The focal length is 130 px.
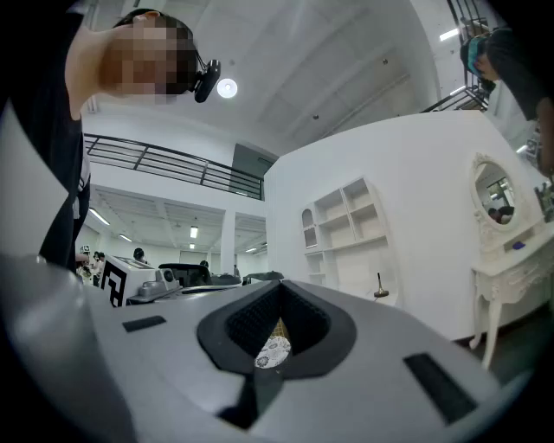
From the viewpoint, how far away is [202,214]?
3.009 m

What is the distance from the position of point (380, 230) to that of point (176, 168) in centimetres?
382.9

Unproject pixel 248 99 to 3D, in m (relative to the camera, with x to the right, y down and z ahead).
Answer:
(-1.078, -4.023, 3.436)

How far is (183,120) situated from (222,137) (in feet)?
4.427

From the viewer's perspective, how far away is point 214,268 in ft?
20.984

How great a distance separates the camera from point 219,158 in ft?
10.701

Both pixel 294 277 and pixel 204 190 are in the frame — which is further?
pixel 204 190

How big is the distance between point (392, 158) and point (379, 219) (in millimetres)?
783

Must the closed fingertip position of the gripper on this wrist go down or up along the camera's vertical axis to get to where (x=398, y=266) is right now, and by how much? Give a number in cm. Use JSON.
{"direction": "down", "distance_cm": 40.7}

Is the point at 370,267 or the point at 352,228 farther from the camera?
the point at 352,228

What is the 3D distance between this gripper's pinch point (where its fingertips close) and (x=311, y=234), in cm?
154.3

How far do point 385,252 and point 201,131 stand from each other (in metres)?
5.021

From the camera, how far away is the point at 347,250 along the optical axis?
1.423 m

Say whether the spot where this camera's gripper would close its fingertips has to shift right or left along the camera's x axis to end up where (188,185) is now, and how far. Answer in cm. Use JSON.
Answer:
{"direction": "left", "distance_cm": 182.8}

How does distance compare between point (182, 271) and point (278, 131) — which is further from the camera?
point (278, 131)

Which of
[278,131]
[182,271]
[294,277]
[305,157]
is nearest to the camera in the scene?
[182,271]

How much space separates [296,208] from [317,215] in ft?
2.362

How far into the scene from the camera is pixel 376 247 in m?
1.165

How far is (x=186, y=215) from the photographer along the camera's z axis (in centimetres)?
300.0

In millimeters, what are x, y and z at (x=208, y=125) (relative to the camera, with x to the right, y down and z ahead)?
(-2222, -2890, 3243)

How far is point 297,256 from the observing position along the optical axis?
6.669 ft

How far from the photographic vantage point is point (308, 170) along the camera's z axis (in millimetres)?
2192

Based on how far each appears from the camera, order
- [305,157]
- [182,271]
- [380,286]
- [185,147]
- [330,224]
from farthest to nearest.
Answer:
[185,147] > [305,157] > [330,224] > [380,286] > [182,271]

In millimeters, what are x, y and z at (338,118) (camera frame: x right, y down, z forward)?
(2253, -3899, 4106)

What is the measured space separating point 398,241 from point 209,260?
758.6 cm

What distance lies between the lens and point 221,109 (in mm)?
3610

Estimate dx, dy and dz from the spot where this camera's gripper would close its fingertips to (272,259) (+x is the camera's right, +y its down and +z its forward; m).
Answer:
(-0.149, 0.769, 2.448)
